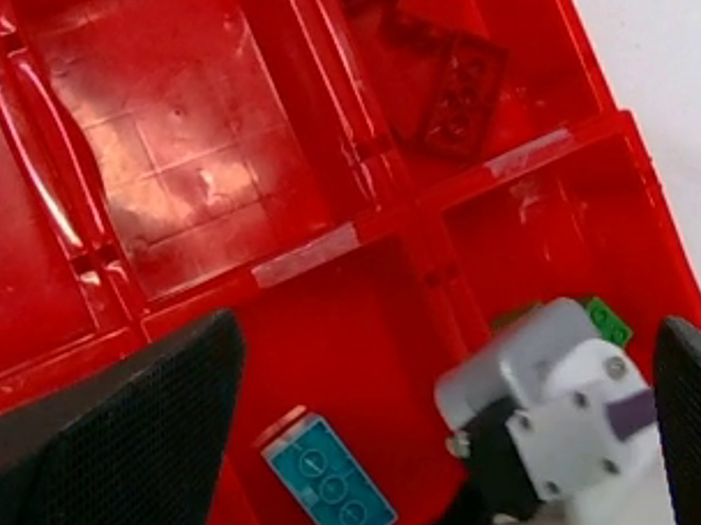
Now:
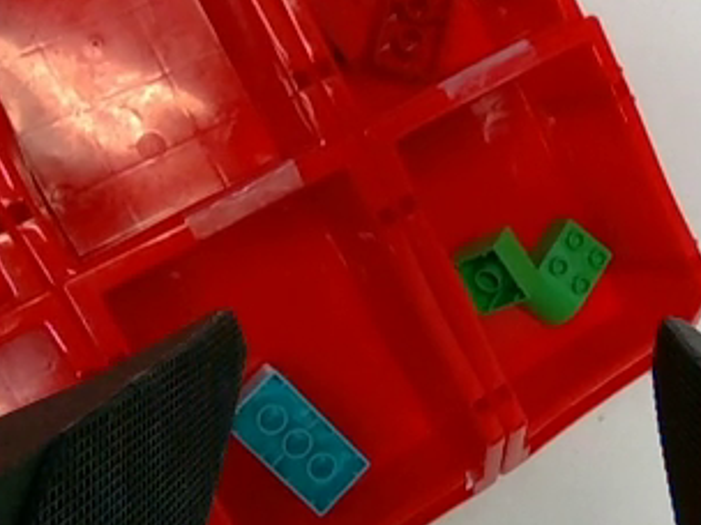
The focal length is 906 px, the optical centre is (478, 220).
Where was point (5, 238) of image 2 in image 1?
[93, 276]
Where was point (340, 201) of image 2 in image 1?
[388, 265]
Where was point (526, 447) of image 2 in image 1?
hidden
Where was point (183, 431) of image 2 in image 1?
on the gripper
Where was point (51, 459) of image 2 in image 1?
on the gripper
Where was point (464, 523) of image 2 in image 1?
out of view
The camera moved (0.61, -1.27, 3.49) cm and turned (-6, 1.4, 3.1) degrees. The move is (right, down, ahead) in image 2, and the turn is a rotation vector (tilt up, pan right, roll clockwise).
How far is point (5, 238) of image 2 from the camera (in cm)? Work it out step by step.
Same point in image 1: (93, 276)
Lens distortion: small
With the camera's turn undone = (93, 276) rotated by (6, -1.4, -3.1) degrees = (69, 203)
Parallax in x = 69 - 5 = 64 px
Pixels from centre = 69 - 478 = -409 px
Depth = (focal length · move right - pixels from centre · move ahead) / parallax = (906 · 0.61 - (-409) · 3.49) / 64 = (552.66 - (-1427.41)) / 64 = 1980.07 / 64 = 30.9 cm
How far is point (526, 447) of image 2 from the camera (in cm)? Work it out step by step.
Same point in image 1: hidden, so can't triangulate
Depth by eye ≈ 41.4 cm
